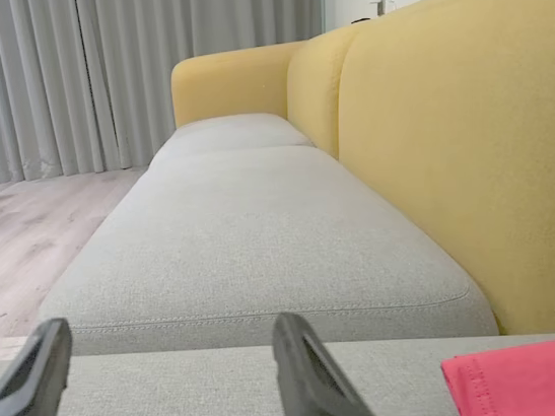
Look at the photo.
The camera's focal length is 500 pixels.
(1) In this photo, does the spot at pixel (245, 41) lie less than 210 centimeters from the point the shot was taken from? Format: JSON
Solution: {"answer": false}
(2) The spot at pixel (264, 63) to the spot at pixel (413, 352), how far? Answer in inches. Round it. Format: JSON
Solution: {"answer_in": 96}
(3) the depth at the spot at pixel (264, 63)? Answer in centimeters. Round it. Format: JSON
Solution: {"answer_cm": 270}
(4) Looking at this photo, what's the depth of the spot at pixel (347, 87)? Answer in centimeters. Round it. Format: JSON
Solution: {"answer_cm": 147}
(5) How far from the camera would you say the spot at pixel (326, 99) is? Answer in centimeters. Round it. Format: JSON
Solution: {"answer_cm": 167}
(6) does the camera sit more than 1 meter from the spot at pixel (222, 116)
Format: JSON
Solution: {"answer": true}
